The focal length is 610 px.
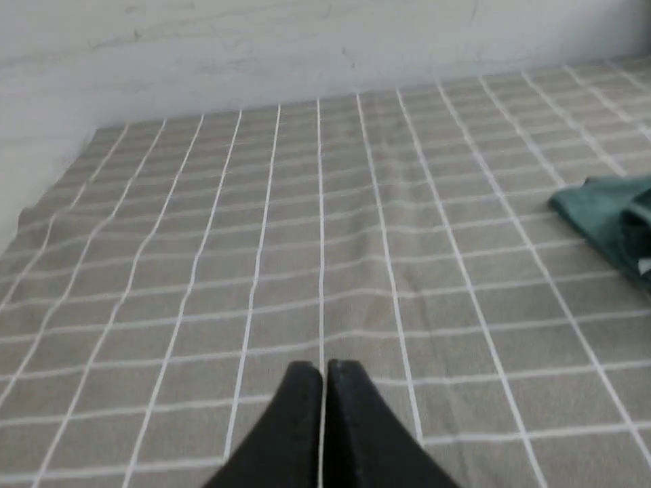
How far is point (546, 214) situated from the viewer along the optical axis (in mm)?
451

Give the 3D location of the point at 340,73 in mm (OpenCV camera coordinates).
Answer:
(18, -209, 756)

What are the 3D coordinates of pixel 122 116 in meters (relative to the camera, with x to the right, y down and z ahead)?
(-0.263, -0.166, 0.792)

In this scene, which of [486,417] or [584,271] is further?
[584,271]

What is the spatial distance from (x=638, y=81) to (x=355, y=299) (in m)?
0.456

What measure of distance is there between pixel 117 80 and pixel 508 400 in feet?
2.117

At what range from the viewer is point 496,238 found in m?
0.432

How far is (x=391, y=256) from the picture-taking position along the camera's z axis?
42.8 cm

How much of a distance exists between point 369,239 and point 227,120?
355 mm

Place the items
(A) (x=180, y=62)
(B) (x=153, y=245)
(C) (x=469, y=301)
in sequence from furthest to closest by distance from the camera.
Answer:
1. (A) (x=180, y=62)
2. (B) (x=153, y=245)
3. (C) (x=469, y=301)

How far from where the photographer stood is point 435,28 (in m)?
0.723

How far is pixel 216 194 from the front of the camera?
1.836 feet

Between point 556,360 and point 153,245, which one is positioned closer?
point 556,360

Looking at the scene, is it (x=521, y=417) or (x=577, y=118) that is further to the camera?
(x=577, y=118)

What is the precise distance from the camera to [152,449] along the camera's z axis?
0.309 m

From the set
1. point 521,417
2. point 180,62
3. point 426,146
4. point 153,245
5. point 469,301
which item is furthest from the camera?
point 180,62

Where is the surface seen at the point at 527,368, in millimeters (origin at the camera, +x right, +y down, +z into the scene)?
(106, 65, 323)

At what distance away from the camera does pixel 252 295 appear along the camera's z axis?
1.358 ft

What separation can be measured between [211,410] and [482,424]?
14.0 centimetres

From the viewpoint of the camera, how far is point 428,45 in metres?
0.734

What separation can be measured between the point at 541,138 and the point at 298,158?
22.7cm

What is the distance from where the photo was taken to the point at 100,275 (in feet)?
1.514

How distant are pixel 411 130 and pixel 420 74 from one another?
157 mm
